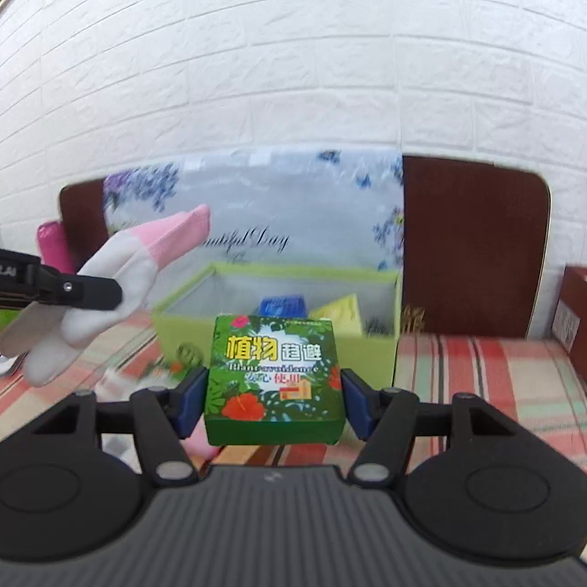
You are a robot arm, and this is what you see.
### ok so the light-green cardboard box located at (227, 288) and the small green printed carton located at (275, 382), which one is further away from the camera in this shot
The light-green cardboard box.

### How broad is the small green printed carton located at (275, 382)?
Approximately 0.052 m.

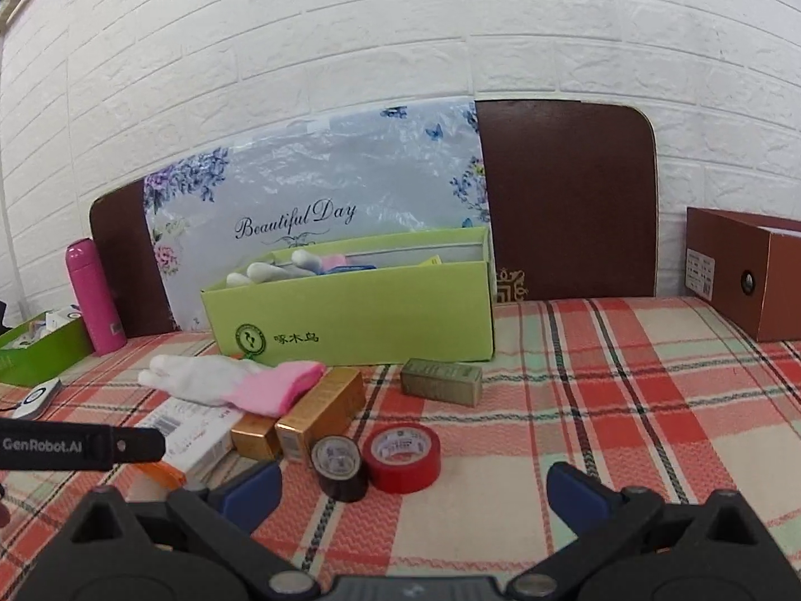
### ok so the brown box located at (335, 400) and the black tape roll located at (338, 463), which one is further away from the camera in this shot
The brown box.

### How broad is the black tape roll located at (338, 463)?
Approximately 0.028 m.

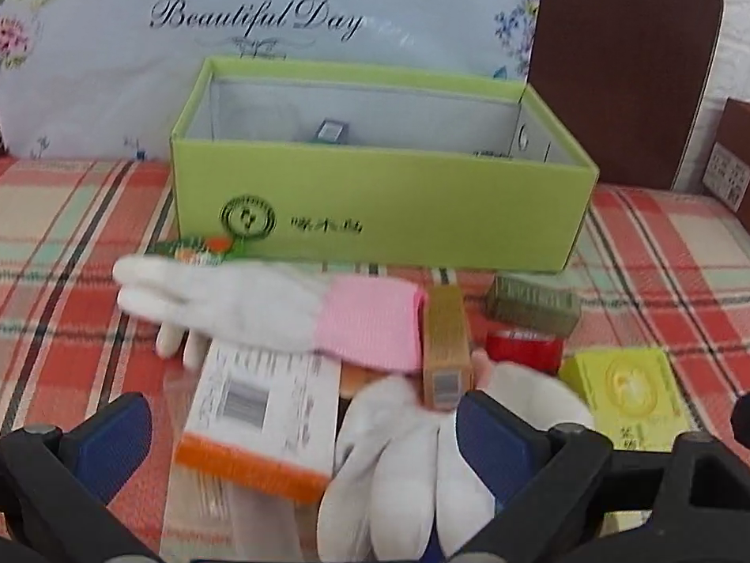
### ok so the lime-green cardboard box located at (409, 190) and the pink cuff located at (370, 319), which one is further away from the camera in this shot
The lime-green cardboard box.

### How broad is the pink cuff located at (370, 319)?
Approximately 0.053 m.

